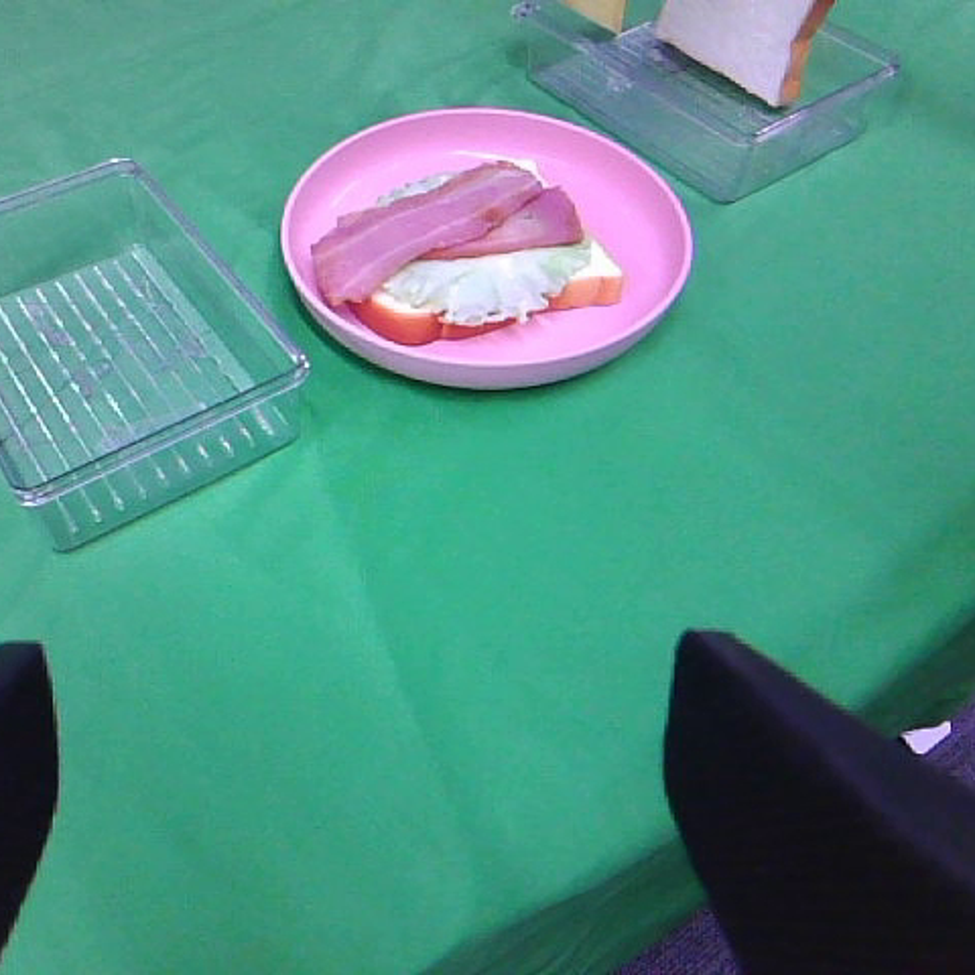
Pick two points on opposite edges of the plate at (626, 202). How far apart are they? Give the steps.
Real size ≈ 20.8 cm
Edge pixels: (283, 247), (691, 247)
Size in the image = 691 − 283 = 408 px
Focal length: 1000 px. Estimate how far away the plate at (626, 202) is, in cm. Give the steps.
Depth = focal length × real size ÷ size in the image = 1000 × 20.8 ÷ 408 = 51.0 cm
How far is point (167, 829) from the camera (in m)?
0.353
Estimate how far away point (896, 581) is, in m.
0.415
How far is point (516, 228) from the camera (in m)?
0.513
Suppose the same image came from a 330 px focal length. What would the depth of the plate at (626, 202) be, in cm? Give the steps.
Depth = focal length × real size ÷ size in the image = 330 × 20.8 ÷ 408 = 16.8 cm
